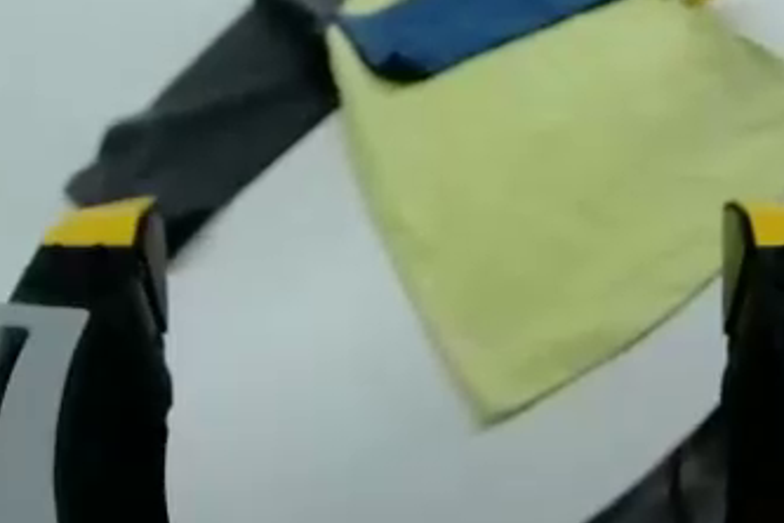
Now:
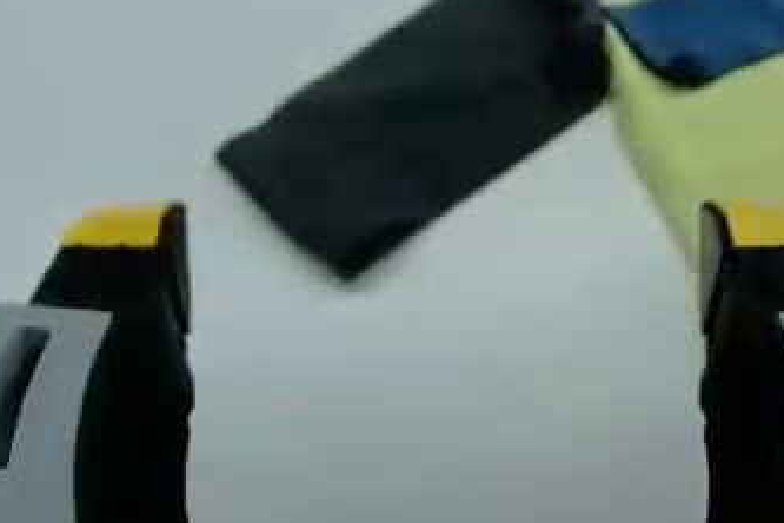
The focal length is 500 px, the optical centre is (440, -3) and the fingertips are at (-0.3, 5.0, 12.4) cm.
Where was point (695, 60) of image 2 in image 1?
[410, 57]
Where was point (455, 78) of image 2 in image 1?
[226, 96]
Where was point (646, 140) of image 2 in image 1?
[359, 137]
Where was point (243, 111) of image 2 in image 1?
[80, 152]
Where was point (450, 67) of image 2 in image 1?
[224, 87]
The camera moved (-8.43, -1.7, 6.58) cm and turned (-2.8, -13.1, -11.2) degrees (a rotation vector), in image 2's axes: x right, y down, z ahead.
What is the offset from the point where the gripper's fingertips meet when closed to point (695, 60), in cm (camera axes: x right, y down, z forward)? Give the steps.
Match in image 1: (410, 57)
Lens distortion: too large to triangulate
Estimated depth: about 30.1 cm
Right of the camera: about 17.1 cm
Down from the camera: about 4.2 cm
From the fingertips = (right, down, depth) - fingertips = (17.1, 4.2, 30.1) - (-0.3, 5.0, 12.4) = (17.4, -0.8, 17.7) cm
Is that point where the fingertips would close? no
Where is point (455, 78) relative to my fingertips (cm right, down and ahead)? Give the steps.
Match in image 1: (226, 96)
Lens distortion: too large to triangulate
Estimated depth: about 27.8 cm
Right of the camera = (x - centre x) * depth / focal length = (455 - 440) * 27.8 / 500 = 0.8 cm
Down from the camera = (y - centre y) * depth / focal length = (78 - (-3)) * 27.8 / 500 = 4.5 cm
From the fingertips = (right, down, depth) - fingertips = (0.8, 4.5, 27.8) - (-0.3, 5.0, 12.4) = (1.1, -0.5, 15.4) cm
Is that point where the fingertips would close? no
